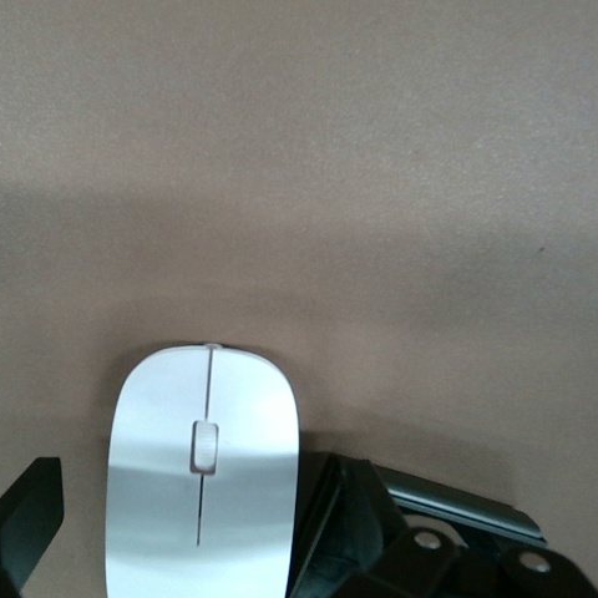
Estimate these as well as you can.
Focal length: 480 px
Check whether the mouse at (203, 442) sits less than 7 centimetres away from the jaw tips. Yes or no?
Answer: Yes
